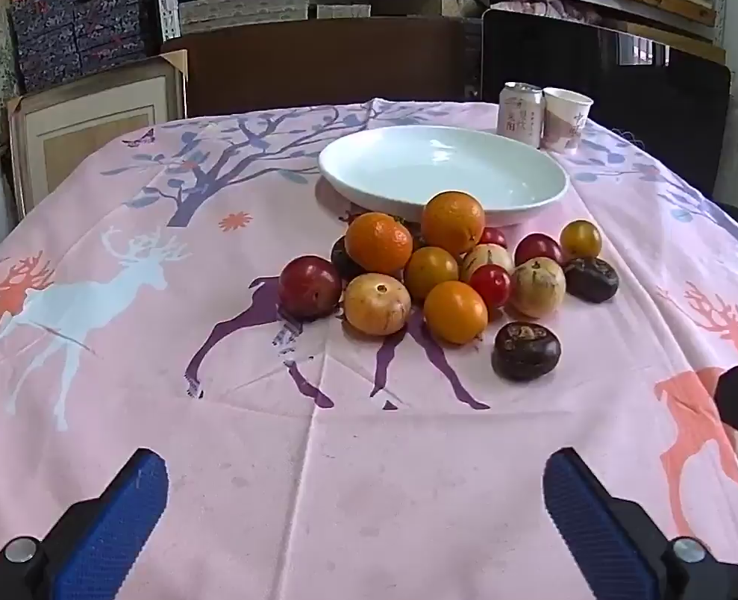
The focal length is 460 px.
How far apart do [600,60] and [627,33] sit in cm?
18.0

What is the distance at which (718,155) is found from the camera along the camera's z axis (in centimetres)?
125.9

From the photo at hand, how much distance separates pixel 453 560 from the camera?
17.0 centimetres

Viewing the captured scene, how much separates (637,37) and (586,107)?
947 millimetres

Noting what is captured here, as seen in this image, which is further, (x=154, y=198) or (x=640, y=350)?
(x=154, y=198)

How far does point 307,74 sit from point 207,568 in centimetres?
131.3

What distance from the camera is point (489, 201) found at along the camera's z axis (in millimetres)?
439

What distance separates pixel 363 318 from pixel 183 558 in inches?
6.68

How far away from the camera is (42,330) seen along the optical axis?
0.914 feet

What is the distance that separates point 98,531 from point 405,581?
0.137 metres

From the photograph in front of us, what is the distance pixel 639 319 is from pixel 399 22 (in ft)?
3.908

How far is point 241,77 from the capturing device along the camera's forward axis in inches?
47.35

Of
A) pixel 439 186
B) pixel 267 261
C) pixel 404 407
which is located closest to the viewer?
pixel 404 407

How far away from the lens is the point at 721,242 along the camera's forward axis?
39.3 cm

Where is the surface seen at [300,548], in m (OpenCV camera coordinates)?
(-0.029, 0.107, 0.176)

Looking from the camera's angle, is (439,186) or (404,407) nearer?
(404,407)

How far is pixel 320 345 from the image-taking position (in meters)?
0.283

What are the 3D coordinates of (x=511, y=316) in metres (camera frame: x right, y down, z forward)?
(0.099, 0.010, 0.308)

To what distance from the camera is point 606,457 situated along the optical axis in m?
0.208

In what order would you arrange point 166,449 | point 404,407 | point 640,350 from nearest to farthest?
point 166,449
point 404,407
point 640,350

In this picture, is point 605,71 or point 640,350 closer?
point 640,350

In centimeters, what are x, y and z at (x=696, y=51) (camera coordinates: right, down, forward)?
(114.8, -88.6, 112.5)

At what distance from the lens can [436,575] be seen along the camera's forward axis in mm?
165
